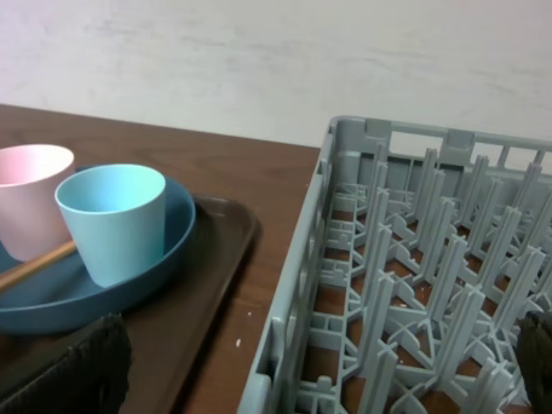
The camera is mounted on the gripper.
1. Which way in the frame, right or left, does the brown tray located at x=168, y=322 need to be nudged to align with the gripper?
right
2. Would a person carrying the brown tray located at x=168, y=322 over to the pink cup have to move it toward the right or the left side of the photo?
left
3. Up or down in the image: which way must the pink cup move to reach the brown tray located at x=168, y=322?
down
